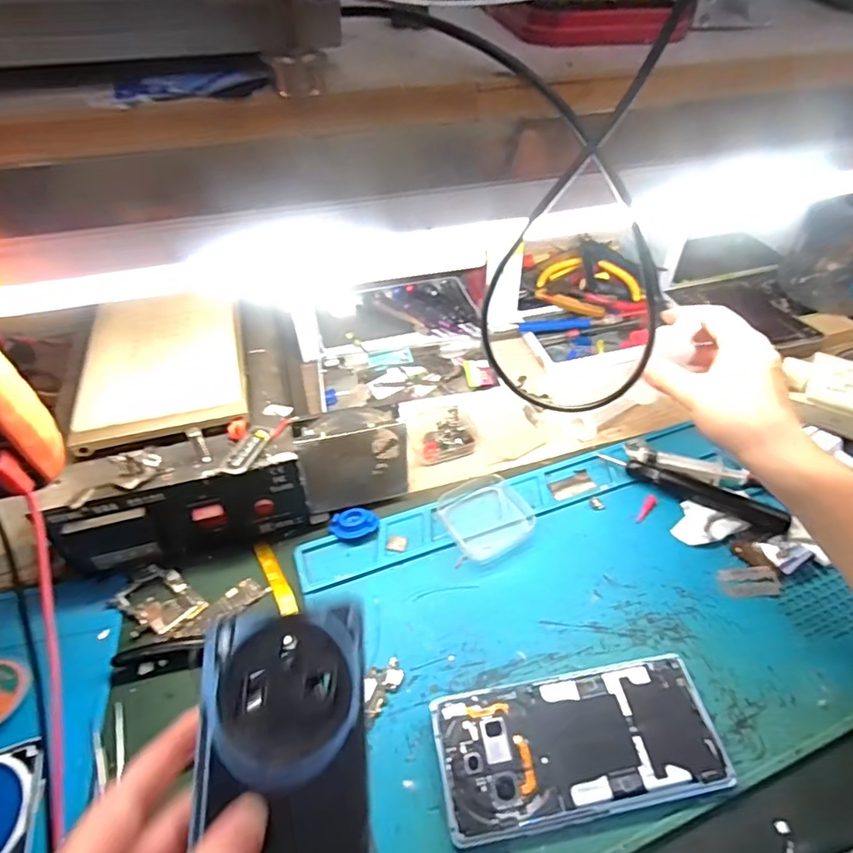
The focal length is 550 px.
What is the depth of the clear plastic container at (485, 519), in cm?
43.1
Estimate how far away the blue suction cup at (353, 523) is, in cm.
42.6
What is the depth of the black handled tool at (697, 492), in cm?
44.7
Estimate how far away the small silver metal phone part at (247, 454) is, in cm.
37.2
